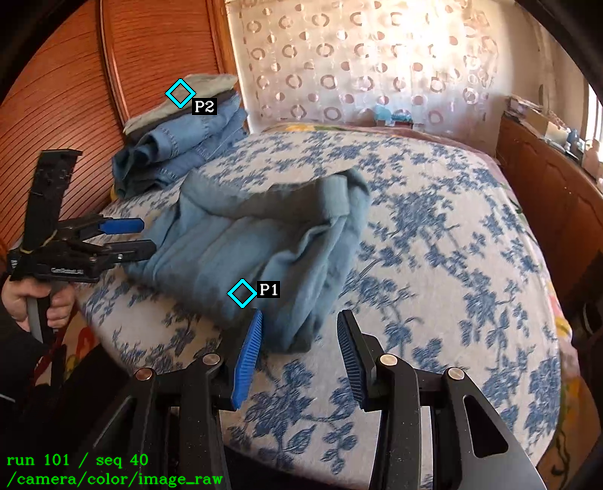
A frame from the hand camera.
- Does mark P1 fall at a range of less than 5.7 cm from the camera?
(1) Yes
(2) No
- (2) No
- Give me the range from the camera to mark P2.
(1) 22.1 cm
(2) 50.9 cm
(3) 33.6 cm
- (3) 33.6 cm
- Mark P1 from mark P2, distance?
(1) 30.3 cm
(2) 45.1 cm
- (2) 45.1 cm
